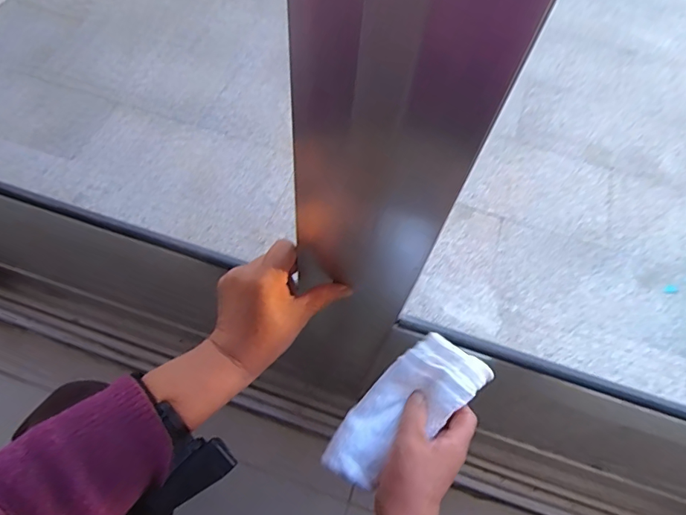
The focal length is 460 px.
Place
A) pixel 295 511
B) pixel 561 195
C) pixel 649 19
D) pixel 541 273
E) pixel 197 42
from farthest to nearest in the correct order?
1. pixel 649 19
2. pixel 197 42
3. pixel 561 195
4. pixel 541 273
5. pixel 295 511

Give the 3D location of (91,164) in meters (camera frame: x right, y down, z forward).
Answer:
(-0.665, -0.248, 1.201)

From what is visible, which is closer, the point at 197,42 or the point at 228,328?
the point at 228,328

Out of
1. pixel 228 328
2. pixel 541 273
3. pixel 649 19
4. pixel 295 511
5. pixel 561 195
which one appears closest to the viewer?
pixel 228 328

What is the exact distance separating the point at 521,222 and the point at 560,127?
0.39m

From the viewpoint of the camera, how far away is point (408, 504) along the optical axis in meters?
0.39

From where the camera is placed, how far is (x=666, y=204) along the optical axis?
129.8 centimetres

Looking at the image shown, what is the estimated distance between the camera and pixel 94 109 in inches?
51.91

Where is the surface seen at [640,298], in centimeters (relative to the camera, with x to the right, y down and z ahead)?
(75.0, 10.1, 116.5)

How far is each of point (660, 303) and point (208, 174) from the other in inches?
48.04

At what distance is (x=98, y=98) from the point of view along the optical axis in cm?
134.5

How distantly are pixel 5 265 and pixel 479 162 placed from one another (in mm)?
1168

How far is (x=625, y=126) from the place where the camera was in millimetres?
1439

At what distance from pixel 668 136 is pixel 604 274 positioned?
1.927ft

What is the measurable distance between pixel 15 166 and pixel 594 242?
150.9 centimetres

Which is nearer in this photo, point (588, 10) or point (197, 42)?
point (197, 42)

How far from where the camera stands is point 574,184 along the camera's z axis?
1314mm

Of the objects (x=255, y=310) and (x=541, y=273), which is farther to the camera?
(x=541, y=273)

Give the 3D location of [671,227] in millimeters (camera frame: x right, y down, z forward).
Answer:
(902, -83, 1268)

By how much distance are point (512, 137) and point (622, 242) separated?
425 millimetres

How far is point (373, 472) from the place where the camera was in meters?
0.43

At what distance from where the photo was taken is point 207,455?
14.56 inches

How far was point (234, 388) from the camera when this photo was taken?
382 mm
